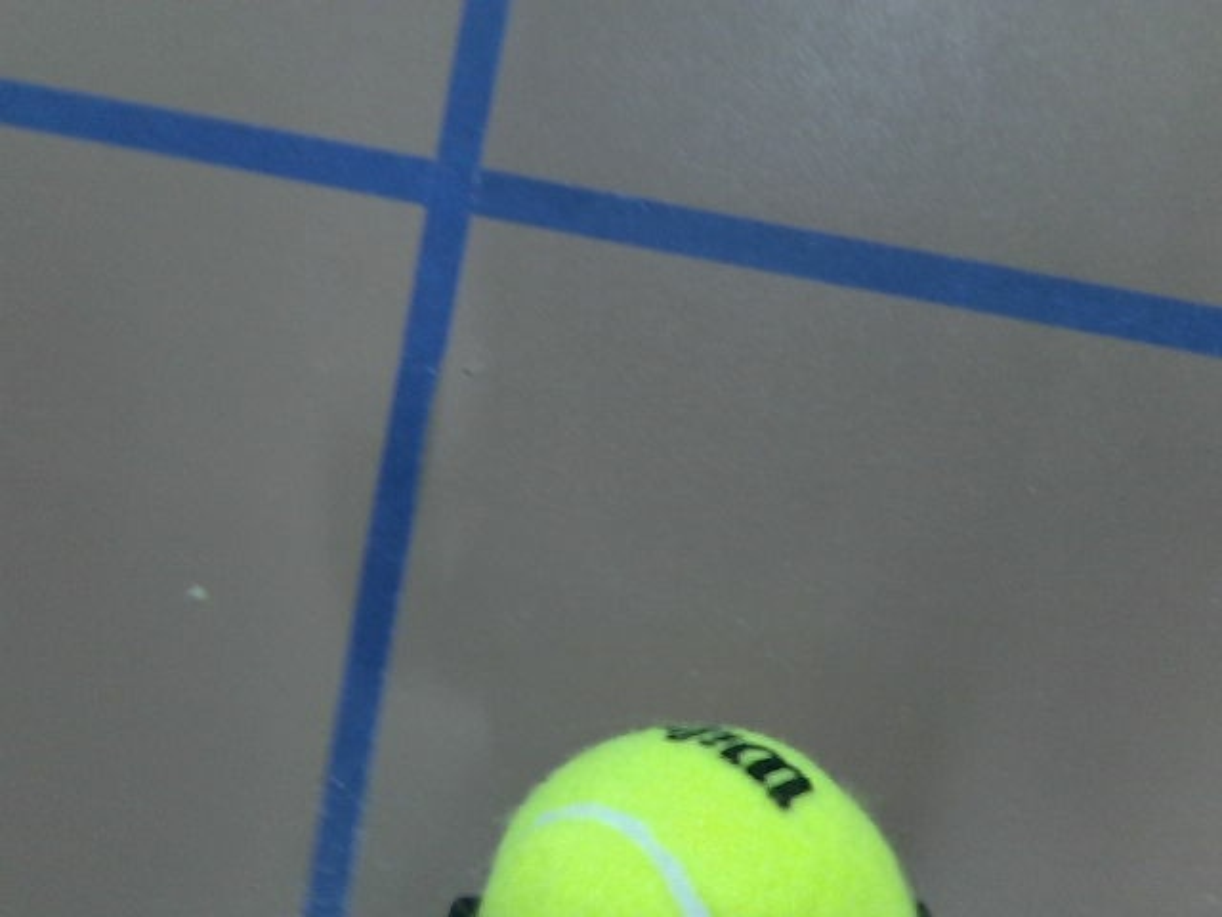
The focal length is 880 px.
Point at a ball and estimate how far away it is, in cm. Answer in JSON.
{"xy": [669, 820], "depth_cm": 12.1}
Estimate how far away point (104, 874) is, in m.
0.208
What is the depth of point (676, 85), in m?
0.190
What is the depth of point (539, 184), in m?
0.193
